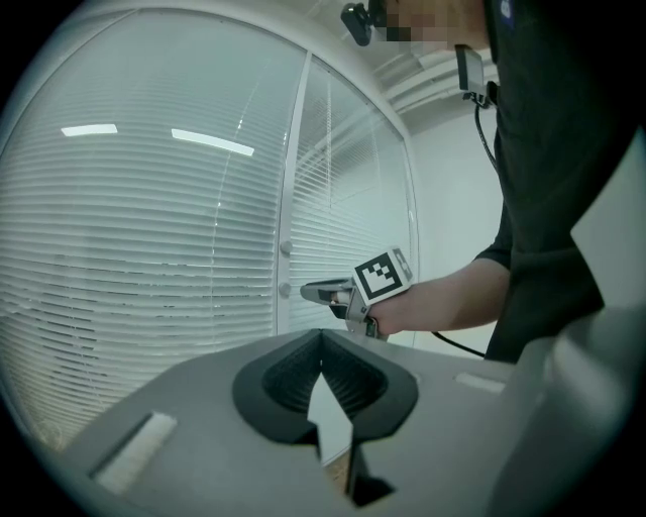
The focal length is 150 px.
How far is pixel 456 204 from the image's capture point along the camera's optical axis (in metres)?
0.842

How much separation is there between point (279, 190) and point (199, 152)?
0.697 ft

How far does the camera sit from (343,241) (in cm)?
49.9

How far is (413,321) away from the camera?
198 mm

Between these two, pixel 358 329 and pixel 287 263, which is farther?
pixel 287 263

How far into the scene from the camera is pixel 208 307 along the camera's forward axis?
263mm

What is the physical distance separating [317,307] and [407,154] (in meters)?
1.263

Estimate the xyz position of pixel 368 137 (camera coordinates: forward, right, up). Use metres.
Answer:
(0.644, 0.230, 0.615)

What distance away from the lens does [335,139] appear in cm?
49.8

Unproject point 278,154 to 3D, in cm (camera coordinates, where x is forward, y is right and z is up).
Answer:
(36.1, -12.5, 28.2)

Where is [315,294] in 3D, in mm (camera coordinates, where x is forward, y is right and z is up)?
(270, -15, -66)

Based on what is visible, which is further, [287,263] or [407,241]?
[407,241]

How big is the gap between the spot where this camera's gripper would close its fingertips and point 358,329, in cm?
15.5

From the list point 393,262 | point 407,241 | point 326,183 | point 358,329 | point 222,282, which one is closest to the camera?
point 393,262

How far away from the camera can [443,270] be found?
2.849ft

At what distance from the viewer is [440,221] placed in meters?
0.914

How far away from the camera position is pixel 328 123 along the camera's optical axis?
0.479 metres

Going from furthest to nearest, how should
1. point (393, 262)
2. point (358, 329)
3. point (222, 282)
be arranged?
point (222, 282)
point (358, 329)
point (393, 262)

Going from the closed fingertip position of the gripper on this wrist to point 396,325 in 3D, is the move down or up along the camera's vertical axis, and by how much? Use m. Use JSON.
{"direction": "down", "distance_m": 0.050}

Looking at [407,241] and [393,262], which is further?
[407,241]

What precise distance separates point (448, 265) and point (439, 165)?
0.801 meters

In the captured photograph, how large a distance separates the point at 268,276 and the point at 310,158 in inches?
14.78

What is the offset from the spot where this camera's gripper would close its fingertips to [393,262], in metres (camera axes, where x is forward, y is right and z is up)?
(0.086, 0.086, 0.048)

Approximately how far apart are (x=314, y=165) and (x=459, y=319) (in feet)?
1.700

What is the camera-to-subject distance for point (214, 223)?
27.6 cm

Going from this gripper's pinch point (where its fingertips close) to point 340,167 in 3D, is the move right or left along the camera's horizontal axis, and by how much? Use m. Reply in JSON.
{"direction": "right", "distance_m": 0.053}

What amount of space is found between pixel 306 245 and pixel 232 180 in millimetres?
246
